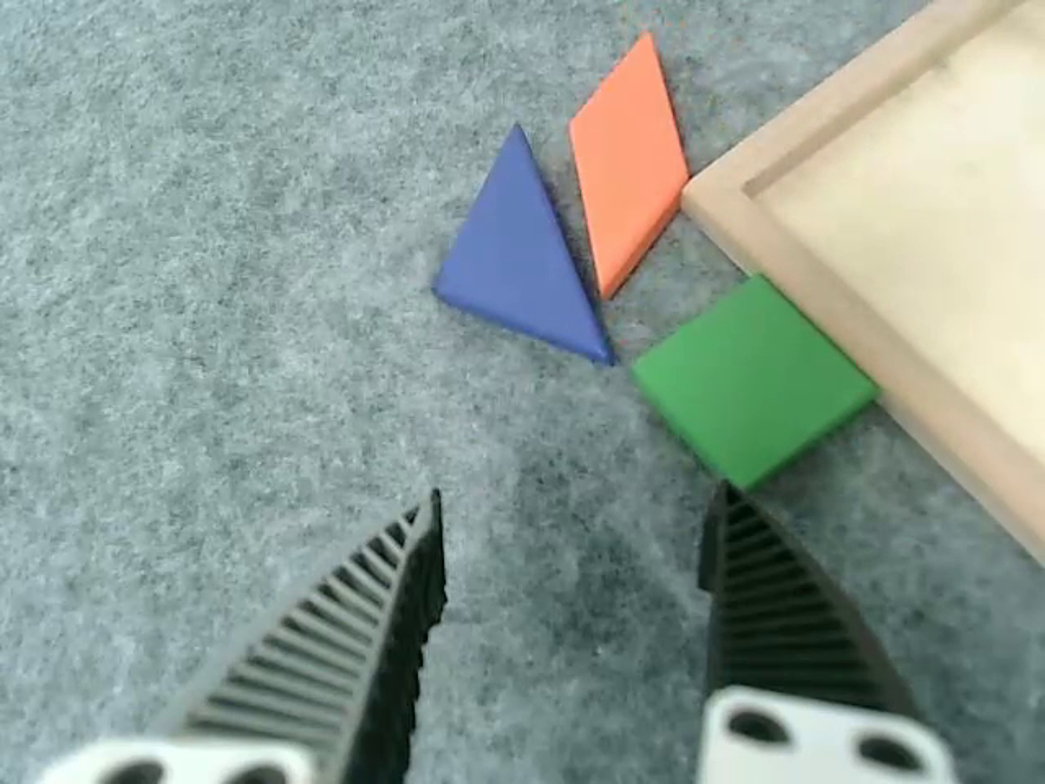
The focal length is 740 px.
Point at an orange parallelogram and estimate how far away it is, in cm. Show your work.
Pixel: (629, 160)
Endpoints: (577, 175), (686, 155)
Apparent span = √((686 - 577)² + (175 - 155)²) = 111 px
Actual span ≈ 2.6 cm
Distance = focal length × actual span / apparent span = 740 × 2.6 / 111 = 17.3 cm
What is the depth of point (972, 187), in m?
0.165
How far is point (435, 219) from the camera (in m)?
0.193
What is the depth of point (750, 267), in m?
0.163
